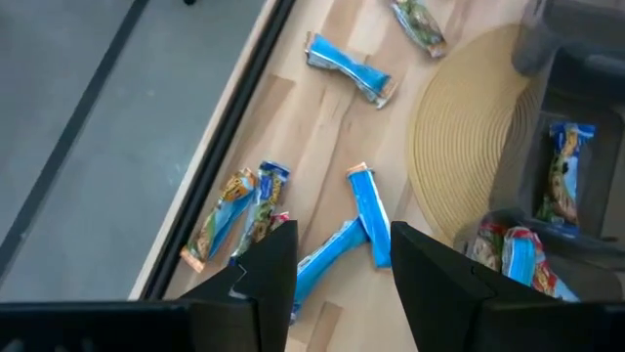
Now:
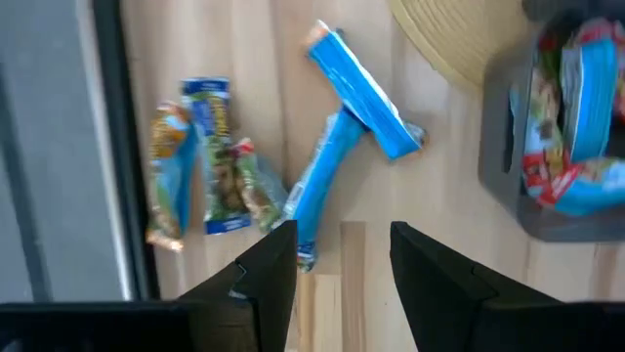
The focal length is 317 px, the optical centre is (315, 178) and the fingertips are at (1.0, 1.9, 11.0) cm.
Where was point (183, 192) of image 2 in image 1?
[223, 230]
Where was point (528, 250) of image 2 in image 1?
out of view
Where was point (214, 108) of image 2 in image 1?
[275, 185]
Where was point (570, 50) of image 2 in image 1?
[508, 239]
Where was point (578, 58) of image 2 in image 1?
[511, 245]
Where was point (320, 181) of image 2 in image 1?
[324, 260]
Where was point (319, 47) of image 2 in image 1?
[356, 175]
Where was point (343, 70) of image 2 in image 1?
[366, 195]
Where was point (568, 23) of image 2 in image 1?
[508, 223]
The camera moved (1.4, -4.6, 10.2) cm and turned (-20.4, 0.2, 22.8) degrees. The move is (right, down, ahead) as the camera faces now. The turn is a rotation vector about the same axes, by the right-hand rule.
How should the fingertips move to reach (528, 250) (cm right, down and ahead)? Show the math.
Match in image 1: out of view, so can't triangulate
Depth by eye ≈ 27.6 cm
Right of the camera ≈ 18.8 cm
Down from the camera ≈ 6.3 cm
From the fingertips = (right, down, depth) - fingertips = (18.8, 6.3, 27.6) - (1.0, 1.9, 11.0) = (17.8, 4.4, 16.6) cm
Between the fingers? no
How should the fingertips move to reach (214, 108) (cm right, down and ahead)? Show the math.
Match in image 1: (275, 185)
Lens distortion: small
With the camera's turn undone = (275, 185) rotated by (20.4, -0.2, -22.8) degrees = (255, 88)
Disparity in x = 255 - 214 = 41 px
Pixels from centre = 255 - 315 = -60 px
Depth = (focal length * move right - pixels from centre * move ahead) / disparity = (317 * 1.4 - (-60) * 10.2) / 41 = (443.8 - (-612)) / 41 = 1055.8 / 41 = 25.8 cm
Right of the camera = (x - centre x) * depth / focal length = (214 - 315) * 25.8 / 317 = -8.2 cm
Down from the camera = (y - centre y) * depth / focal length = (108 - 178) * 25.8 / 317 = -5.7 cm
From the fingertips = (right, down, depth) - fingertips = (-8.2, -5.7, 25.8) - (1.0, 1.9, 11.0) = (-9.2, -7.6, 14.8) cm
Between the fingers? no
